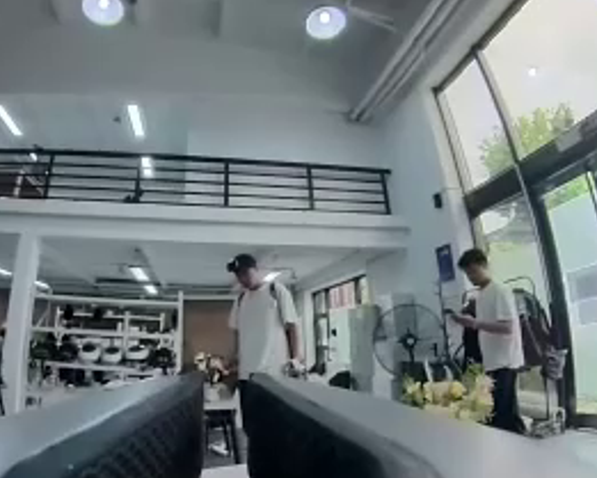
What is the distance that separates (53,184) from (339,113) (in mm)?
4674

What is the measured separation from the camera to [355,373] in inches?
208.39

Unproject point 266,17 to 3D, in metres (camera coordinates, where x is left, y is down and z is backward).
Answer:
(0.394, -3.469, -4.767)

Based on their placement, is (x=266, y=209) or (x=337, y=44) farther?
(x=337, y=44)

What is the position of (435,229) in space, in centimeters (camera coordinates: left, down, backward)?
(-179.9, -10.4, -450.0)

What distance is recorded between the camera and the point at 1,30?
3.844 m

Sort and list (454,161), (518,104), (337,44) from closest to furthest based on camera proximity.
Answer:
(518,104), (454,161), (337,44)

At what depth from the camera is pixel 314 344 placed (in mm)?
7942

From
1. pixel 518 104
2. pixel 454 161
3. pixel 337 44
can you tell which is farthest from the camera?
pixel 337 44

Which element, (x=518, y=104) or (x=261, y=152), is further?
(x=261, y=152)

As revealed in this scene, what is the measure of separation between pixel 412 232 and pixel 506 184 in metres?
1.525

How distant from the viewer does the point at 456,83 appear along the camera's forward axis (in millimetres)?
4402

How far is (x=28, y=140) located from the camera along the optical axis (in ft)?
19.881

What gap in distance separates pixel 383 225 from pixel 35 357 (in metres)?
4.864

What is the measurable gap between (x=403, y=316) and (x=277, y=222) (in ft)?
7.000

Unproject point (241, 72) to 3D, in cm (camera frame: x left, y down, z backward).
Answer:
(85.8, -269.6, -511.6)

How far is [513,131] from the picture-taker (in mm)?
3562

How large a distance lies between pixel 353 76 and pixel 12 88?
5747mm

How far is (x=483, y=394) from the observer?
0.580 metres

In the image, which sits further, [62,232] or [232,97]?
[232,97]

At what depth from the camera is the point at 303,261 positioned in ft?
18.592

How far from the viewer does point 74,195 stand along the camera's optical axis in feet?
13.478

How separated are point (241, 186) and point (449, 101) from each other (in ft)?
10.436
